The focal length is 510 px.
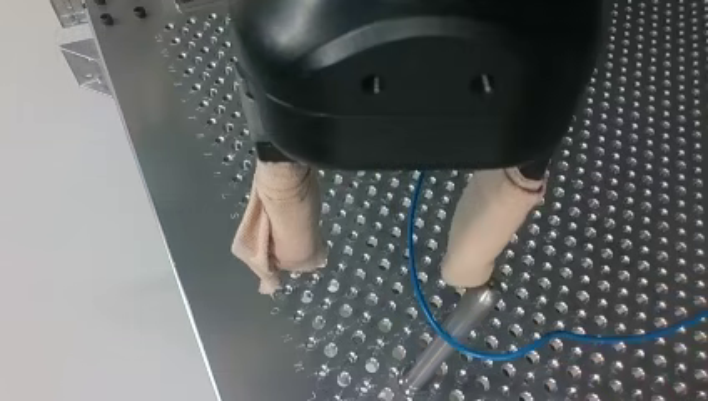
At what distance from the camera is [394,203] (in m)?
0.390

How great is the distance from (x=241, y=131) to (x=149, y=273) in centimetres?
13.1

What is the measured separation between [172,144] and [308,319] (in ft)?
0.586

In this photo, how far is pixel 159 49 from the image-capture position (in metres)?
0.448

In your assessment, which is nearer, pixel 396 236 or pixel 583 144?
pixel 396 236

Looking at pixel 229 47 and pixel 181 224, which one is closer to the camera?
pixel 181 224

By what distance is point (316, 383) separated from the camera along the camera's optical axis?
318 millimetres

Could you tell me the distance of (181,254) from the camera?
353 mm

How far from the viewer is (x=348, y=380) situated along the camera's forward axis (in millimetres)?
320

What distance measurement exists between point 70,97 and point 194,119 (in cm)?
13.4

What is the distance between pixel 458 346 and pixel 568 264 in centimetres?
19.2

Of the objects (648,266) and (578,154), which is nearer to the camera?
(648,266)

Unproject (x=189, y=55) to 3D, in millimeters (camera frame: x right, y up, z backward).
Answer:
(-149, 141, -447)

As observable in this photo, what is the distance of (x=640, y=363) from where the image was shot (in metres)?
0.344

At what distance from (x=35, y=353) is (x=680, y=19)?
0.663 m

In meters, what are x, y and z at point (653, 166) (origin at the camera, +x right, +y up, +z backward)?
(0.250, 0.043, -0.434)

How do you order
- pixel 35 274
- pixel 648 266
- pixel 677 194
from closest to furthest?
pixel 35 274
pixel 648 266
pixel 677 194

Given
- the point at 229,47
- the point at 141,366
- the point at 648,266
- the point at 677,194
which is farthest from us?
the point at 229,47

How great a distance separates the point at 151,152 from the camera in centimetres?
39.3

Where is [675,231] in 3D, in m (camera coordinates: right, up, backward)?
(0.249, -0.012, -0.402)

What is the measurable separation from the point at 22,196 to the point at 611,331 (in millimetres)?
449

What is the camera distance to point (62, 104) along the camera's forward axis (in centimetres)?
45.0

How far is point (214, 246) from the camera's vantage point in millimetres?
358
